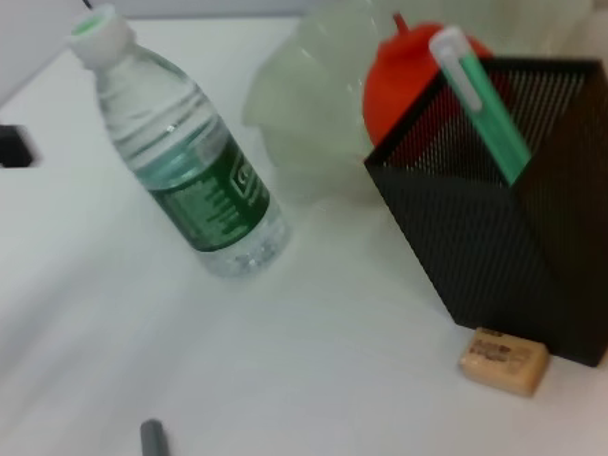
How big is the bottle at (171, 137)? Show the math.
Real size ≈ 17.8 cm
Edge pixels: (83, 20), (266, 265)
Size in the image = √((266 - 83)² + (265 - 20)²) = 306 px
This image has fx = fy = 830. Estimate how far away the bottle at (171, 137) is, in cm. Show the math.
Depth = focal length × real size / size in the image = 830 × 17.8 / 306 = 48.3 cm
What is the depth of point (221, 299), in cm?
49.9
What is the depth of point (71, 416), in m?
0.49
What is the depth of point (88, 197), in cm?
67.8
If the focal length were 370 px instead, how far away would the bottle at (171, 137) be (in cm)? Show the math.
Depth = focal length × real size / size in the image = 370 × 17.8 / 306 = 21.5 cm
